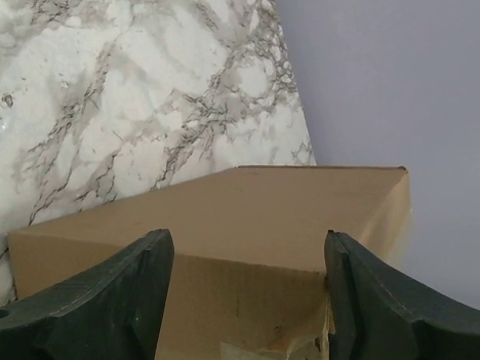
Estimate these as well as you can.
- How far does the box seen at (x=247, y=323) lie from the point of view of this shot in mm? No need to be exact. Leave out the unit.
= 162
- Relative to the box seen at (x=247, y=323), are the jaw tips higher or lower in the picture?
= higher
